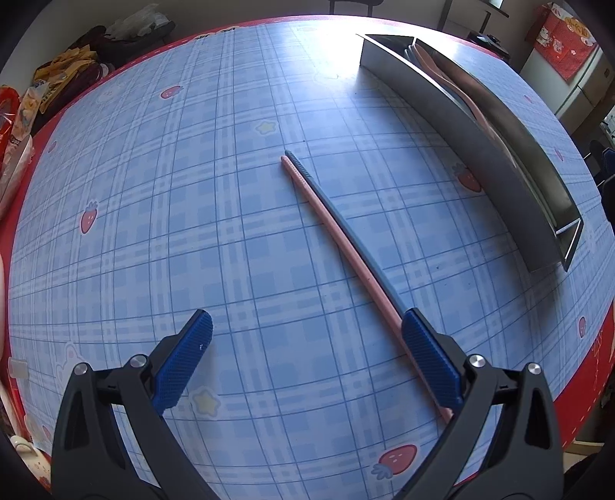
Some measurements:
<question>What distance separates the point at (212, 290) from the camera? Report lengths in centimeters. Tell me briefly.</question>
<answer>From where the picture was taken, the point at (212, 290) is about 12.4 centimetres away.</answer>
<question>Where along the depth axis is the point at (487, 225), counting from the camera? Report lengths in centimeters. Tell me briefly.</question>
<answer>From the lens, the point at (487, 225) is about 14.0 centimetres away.</answer>
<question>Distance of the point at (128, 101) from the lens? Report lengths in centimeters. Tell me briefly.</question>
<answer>Measured from the camera, the point at (128, 101) is 19.0 centimetres away.</answer>
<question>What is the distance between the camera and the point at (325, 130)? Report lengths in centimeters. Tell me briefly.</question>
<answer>The depth of the point at (325, 130) is 16.3 centimetres.</answer>
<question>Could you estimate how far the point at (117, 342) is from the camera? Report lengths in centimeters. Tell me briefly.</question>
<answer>The point at (117, 342) is at a depth of 10.9 centimetres.</answer>
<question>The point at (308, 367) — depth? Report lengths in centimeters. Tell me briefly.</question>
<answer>The z-distance from the camera to the point at (308, 367) is 11.2 centimetres.</answer>
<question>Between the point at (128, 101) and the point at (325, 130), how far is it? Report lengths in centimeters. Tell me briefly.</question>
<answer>The point at (325, 130) and the point at (128, 101) sit about 25.8 centimetres from each other.</answer>
